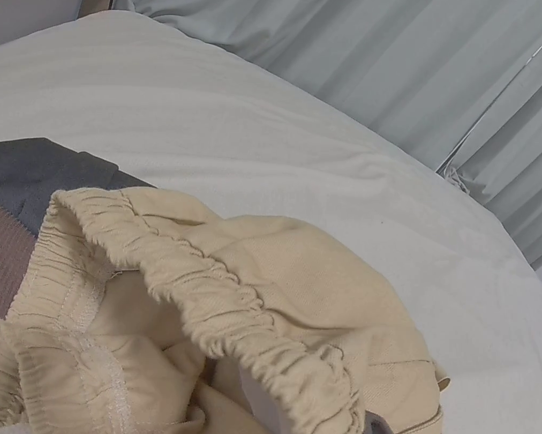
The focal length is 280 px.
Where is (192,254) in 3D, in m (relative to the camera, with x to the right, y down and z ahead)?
(-0.030, 0.013, 0.106)

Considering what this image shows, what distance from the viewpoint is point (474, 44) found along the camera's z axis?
795 millimetres

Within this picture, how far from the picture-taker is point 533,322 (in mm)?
449

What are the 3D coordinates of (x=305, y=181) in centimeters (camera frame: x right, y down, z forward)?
(4.9, -5.2, 41.0)

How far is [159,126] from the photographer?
35.1cm

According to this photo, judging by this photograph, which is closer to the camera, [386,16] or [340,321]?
[340,321]

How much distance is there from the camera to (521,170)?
108.2 cm

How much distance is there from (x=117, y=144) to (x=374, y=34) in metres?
0.94

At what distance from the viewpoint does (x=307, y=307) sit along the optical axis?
0.330ft

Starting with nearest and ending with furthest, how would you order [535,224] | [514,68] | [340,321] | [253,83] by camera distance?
[340,321] < [253,83] < [514,68] < [535,224]

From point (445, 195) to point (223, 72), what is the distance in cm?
80.4

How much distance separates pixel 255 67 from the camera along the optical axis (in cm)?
90.0

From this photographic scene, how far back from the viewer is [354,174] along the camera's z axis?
1.735 feet

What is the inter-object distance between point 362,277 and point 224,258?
0.06m

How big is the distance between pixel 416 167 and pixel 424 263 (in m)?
0.67

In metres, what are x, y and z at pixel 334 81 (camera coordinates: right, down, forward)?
(0.210, -0.507, 0.985)

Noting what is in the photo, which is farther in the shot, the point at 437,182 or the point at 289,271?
the point at 437,182

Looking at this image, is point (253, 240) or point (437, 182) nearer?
point (253, 240)

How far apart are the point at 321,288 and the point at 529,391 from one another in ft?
1.51

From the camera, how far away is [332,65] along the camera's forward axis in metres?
0.95

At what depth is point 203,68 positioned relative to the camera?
2.049ft

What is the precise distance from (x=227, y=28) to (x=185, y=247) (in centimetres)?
98.9

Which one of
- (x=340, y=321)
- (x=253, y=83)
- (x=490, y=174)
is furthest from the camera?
(x=490, y=174)
